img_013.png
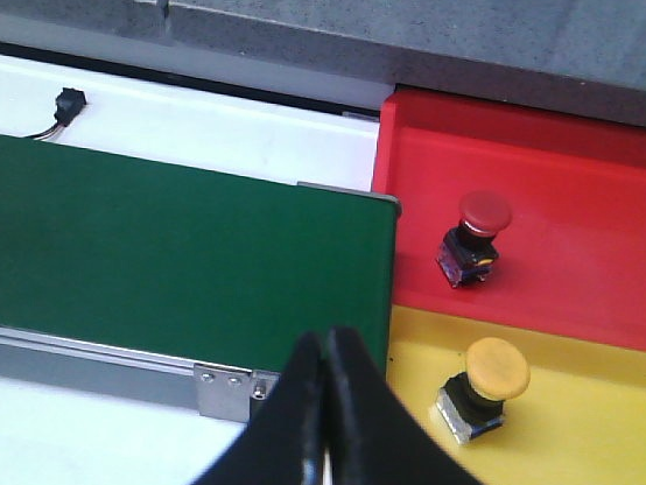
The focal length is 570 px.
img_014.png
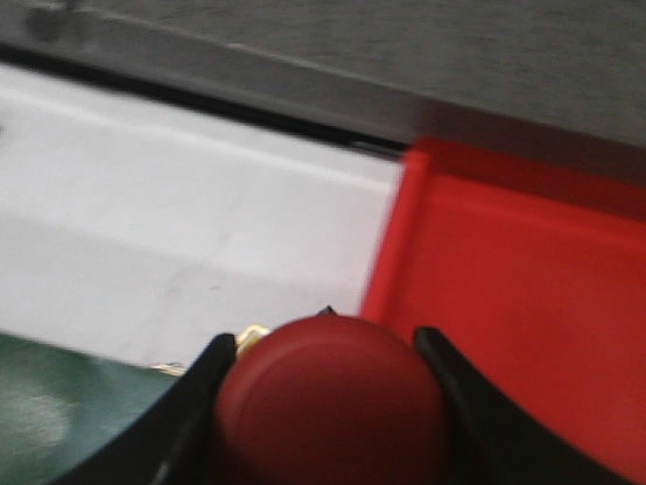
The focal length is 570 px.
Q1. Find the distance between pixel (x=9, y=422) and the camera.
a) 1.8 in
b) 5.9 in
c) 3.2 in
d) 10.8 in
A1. d) 10.8 in

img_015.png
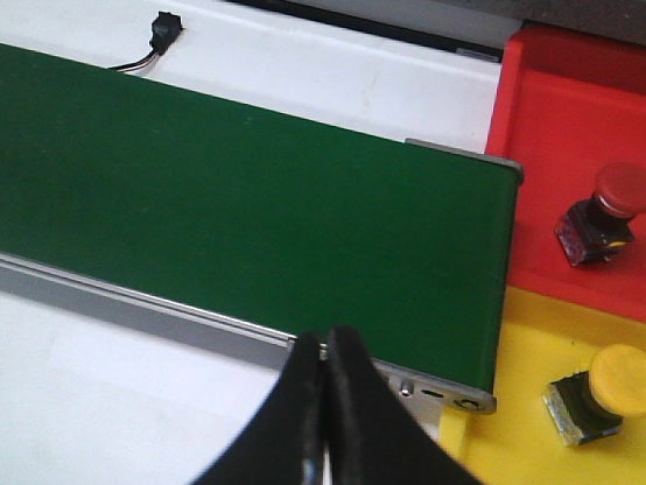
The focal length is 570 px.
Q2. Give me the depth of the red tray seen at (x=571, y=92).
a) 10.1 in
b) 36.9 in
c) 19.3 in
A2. c) 19.3 in

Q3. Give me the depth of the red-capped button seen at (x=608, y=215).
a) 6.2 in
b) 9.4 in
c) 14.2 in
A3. c) 14.2 in

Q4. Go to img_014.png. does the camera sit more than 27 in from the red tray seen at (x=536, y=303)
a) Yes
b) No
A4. b) No

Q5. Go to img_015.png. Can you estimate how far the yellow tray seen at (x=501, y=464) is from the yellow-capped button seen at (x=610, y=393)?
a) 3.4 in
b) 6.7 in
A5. a) 3.4 in

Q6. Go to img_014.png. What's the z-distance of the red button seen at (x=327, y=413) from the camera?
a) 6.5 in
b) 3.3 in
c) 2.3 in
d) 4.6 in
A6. b) 3.3 in

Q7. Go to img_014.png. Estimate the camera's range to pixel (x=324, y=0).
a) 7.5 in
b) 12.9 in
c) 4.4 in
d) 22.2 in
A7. b) 12.9 in

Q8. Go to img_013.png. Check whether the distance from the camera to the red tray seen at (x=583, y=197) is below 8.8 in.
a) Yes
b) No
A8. b) No

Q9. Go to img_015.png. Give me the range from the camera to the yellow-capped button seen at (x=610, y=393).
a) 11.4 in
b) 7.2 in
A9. a) 11.4 in

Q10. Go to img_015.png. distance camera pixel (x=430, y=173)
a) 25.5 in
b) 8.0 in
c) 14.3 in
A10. c) 14.3 in

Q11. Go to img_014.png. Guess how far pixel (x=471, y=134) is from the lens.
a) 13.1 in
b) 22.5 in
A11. a) 13.1 in

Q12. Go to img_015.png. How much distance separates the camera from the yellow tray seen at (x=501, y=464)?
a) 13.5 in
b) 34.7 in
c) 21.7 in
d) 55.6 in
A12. a) 13.5 in

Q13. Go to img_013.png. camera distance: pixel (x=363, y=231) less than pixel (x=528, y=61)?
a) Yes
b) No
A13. a) Yes

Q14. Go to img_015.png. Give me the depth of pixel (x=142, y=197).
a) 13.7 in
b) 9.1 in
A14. a) 13.7 in

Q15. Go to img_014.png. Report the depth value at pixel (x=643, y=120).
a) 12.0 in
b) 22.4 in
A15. a) 12.0 in

